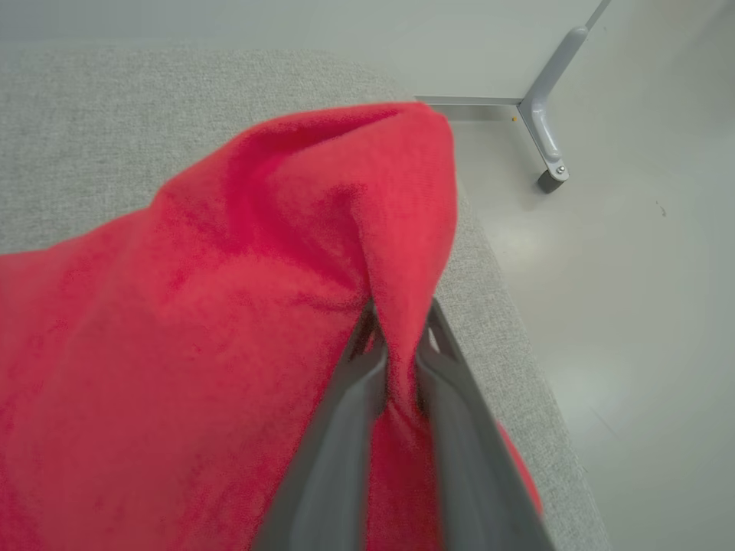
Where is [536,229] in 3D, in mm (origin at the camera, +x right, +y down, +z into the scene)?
(278, -75, 612)

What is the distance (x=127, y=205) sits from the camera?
19.0cm

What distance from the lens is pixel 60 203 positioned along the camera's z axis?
0.182 meters

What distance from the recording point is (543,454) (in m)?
0.187

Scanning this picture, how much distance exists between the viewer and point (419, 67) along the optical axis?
2.178ft

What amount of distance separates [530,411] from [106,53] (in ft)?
1.088

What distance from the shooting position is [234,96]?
0.245m

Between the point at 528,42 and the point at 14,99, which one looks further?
the point at 528,42

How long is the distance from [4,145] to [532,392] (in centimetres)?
30.3

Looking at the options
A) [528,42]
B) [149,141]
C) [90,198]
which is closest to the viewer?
[90,198]

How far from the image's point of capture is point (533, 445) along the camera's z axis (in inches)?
7.47

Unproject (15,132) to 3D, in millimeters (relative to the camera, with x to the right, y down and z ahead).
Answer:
(-182, -74, 194)

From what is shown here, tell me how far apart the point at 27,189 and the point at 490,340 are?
0.804ft

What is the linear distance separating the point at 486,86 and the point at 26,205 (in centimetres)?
77.7

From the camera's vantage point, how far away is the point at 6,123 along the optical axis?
19.5 centimetres

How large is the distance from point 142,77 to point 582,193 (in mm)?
662

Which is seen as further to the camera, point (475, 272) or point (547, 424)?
point (475, 272)

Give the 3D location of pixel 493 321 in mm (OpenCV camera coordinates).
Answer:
(73, 26, 216)

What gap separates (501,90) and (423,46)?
9.05 inches

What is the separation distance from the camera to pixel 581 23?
2.100 ft

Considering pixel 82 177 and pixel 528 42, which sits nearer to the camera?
pixel 82 177

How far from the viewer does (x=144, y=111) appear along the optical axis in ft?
0.724

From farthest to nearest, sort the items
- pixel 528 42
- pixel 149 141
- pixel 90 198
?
pixel 528 42, pixel 149 141, pixel 90 198
